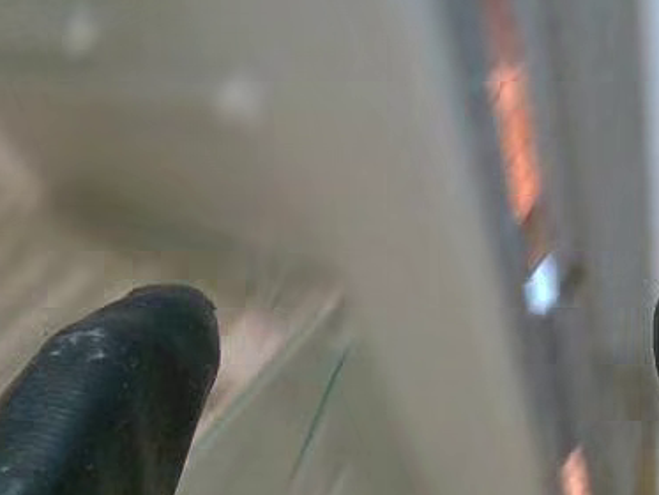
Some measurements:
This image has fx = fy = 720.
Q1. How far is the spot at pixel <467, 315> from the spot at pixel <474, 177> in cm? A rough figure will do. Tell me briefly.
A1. approx 6 cm

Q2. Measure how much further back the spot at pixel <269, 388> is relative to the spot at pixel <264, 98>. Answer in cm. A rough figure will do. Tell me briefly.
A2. Looks like 8 cm.

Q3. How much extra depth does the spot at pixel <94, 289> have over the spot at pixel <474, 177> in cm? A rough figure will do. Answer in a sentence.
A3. The spot at pixel <94, 289> is farther by 15 cm.

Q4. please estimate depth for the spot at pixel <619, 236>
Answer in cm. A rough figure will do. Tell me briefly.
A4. Roughly 20 cm.

